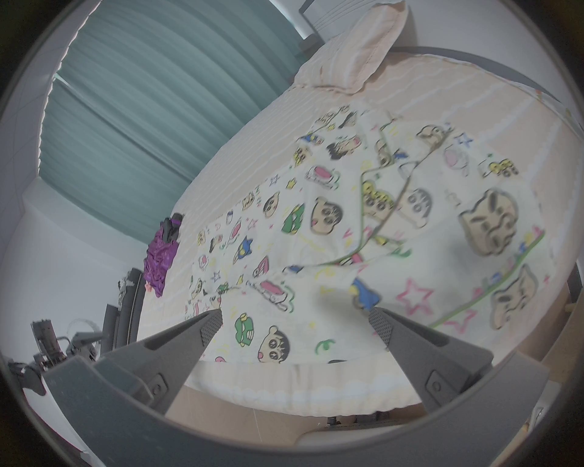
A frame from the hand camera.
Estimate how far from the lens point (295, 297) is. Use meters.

Roughly 0.160 m

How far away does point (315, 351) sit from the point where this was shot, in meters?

Roughly 0.123 m

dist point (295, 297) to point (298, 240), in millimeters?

Roughly 71 mm

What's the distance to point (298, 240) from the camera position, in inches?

Roughly 7.8 in

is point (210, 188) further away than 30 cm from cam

Yes

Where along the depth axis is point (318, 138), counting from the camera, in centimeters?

Roughly 27.4 cm

